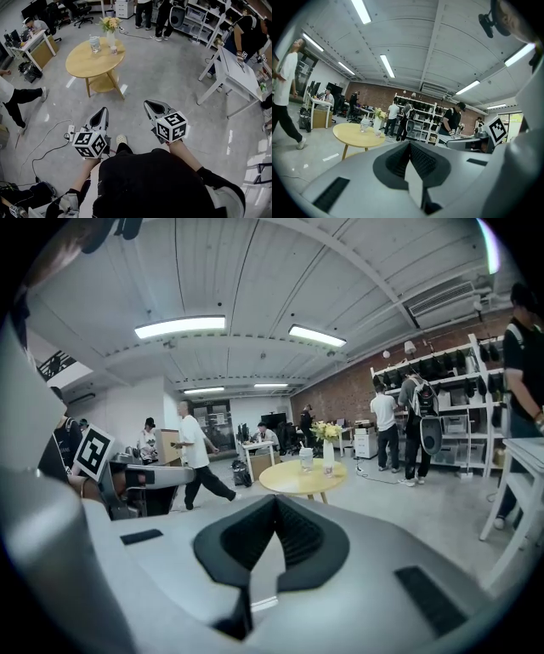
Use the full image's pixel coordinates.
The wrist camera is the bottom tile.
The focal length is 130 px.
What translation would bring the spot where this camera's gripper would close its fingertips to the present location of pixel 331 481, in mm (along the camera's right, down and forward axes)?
(310, 211, 536)

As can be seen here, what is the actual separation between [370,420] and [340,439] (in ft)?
3.069

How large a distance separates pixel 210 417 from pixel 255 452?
2.663 meters

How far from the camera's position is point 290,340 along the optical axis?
2.455 meters

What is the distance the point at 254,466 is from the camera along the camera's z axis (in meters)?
2.601

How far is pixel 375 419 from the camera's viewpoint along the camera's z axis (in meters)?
2.791

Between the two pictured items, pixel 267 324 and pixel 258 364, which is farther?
pixel 258 364

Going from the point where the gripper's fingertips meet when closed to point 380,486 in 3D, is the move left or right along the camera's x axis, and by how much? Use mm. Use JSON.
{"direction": "right", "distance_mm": 1553}

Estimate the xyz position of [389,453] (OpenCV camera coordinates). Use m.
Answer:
(2.352, 0.427, 2.155)

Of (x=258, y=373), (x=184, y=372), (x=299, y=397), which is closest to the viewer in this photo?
(x=184, y=372)

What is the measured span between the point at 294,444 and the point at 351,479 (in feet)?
9.346

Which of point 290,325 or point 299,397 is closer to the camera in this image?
point 290,325

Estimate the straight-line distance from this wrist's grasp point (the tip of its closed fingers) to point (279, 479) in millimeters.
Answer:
731

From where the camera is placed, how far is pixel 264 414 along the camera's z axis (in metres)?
5.188

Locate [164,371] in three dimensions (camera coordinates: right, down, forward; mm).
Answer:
(-2874, -1599, 2490)

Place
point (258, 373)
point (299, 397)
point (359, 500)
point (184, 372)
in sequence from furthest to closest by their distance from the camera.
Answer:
point (299, 397) → point (258, 373) → point (184, 372) → point (359, 500)

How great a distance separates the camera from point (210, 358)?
2.626 m

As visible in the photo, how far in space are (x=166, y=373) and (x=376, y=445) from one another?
226.19 inches

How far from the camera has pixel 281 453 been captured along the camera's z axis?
126.30 inches

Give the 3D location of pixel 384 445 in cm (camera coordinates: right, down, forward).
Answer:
(195.9, 23.1, 190.9)

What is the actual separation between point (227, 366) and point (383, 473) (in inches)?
172.27

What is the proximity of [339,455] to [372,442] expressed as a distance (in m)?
0.974

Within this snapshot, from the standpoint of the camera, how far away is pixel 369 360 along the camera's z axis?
262.0 cm

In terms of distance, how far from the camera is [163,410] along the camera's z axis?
2607mm

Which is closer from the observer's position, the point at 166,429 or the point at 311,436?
the point at 166,429

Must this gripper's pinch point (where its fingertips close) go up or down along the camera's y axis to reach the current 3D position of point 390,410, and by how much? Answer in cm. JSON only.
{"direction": "up", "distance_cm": 44.2}

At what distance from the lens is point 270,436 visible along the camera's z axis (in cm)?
308.5
